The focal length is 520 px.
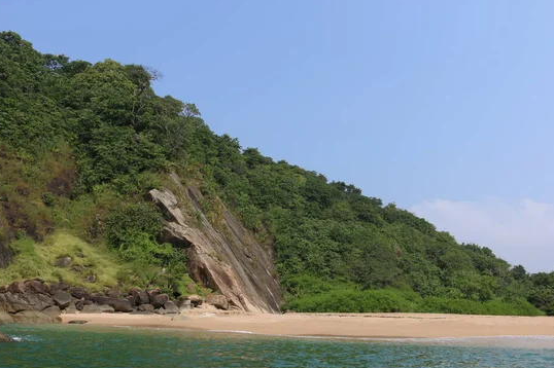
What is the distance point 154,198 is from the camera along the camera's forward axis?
99.9 feet

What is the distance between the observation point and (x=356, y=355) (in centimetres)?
1460

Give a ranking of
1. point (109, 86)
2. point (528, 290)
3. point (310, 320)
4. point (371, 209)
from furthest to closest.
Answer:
point (371, 209) > point (528, 290) > point (109, 86) > point (310, 320)

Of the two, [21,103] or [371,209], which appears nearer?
[21,103]

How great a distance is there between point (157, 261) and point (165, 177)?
698cm

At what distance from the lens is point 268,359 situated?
13.2 m

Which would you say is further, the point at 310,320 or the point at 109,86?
the point at 109,86

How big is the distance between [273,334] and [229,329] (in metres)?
2.01

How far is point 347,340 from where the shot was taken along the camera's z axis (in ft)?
60.5

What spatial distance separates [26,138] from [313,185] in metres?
31.0

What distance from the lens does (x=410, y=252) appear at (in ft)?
167

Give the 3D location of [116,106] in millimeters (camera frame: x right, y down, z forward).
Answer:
(-11108, -5393, 35908)

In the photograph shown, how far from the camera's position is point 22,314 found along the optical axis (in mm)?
20344

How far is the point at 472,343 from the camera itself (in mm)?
17957

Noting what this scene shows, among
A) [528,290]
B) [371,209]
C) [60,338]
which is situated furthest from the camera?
[371,209]

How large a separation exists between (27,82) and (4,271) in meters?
17.7

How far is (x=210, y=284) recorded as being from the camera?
28.1 meters

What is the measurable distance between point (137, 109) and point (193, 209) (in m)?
9.40

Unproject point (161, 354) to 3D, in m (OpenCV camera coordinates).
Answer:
(-2.98, 4.39, 13.41)

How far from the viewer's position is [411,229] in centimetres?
5591

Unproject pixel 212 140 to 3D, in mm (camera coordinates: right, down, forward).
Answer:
(-6733, -4579, 54200)

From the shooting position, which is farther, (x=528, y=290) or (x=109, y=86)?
(x=528, y=290)

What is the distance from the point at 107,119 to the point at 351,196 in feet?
107
